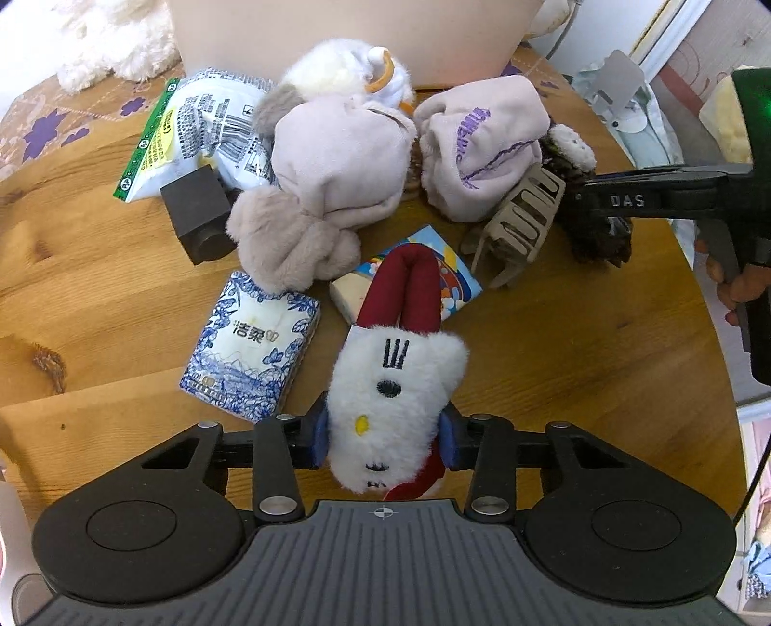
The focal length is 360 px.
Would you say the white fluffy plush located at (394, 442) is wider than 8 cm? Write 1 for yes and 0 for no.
0
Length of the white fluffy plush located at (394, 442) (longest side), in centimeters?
6.3 cm
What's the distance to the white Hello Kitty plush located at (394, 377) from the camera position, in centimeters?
12.4 cm
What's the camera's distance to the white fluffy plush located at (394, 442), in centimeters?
11.8 cm
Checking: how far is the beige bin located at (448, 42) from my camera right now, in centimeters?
19.9 cm
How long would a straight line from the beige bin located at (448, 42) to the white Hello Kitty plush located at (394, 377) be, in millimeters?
240 mm
